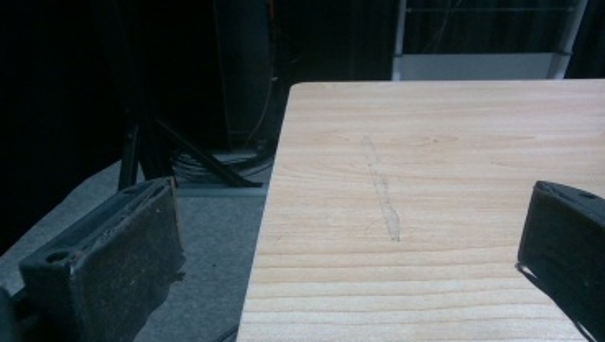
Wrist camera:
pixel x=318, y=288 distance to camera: 185mm.
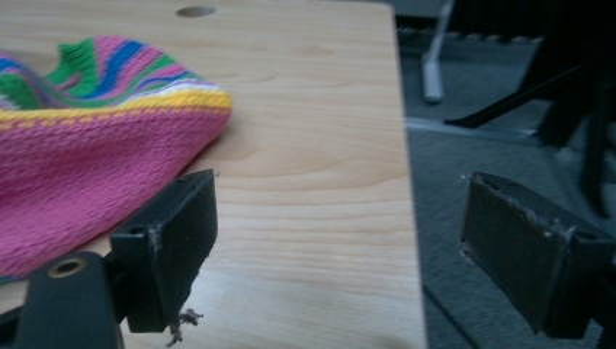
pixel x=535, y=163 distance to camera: 1031mm.
